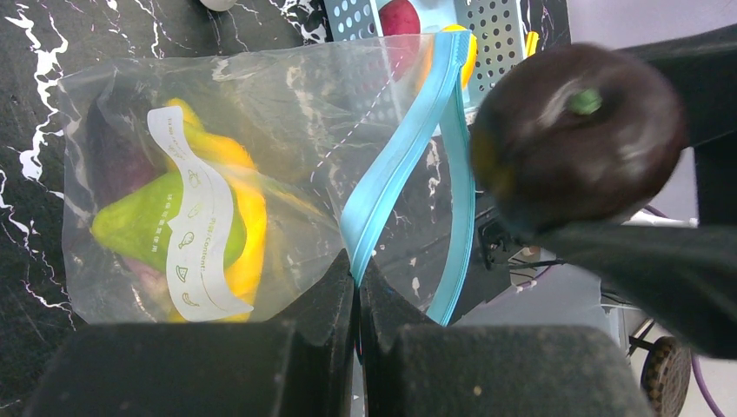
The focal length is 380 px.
Operator: closer to camera: the spot at [633, 273] or the spot at [34, 318]?
Robot: spot at [633, 273]
Operator: If I'm looking through this camera, how far away is the spot at [502, 247]? In mm, please. Leave out the unit.
Robot: 566
Operator: how far between the spot at [536, 316] and the spot at [654, 307]
In mm, please. Leave out the unit.
Robot: 574
Operator: Could you estimate how far the spot at [654, 307] is from the camera? In mm, please. Leave out the unit.
Robot: 126
